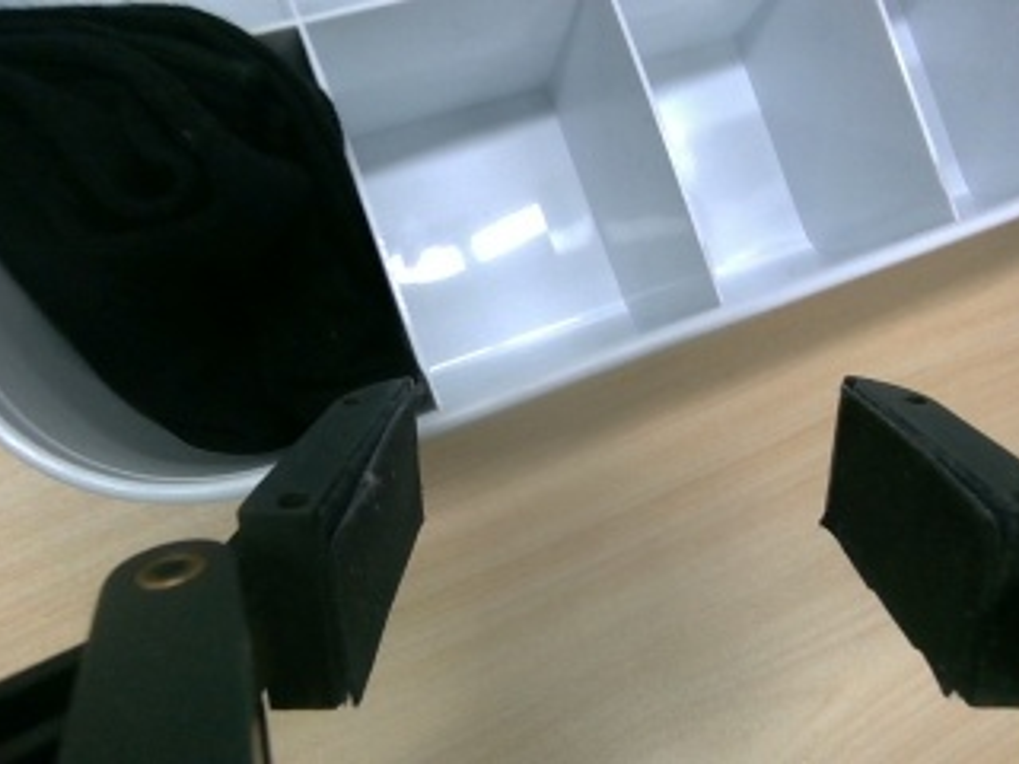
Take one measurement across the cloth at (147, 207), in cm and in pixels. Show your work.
Physical size ≈ 5.6 cm
Edges: (38, 301), (299, 77)
Apparent size = sqrt((299 - 38)^2 + (301 - 77)^2) = 344 px
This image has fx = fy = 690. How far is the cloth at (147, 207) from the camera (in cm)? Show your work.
Distance = focal length * physical size / apparent size = 690 * 5.6 / 344 = 11.2 cm
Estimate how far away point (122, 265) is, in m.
0.111
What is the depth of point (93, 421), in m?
0.114
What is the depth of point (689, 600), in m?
0.197
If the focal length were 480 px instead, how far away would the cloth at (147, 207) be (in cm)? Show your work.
Distance = focal length * physical size / apparent size = 480 * 5.6 / 344 = 7.8 cm
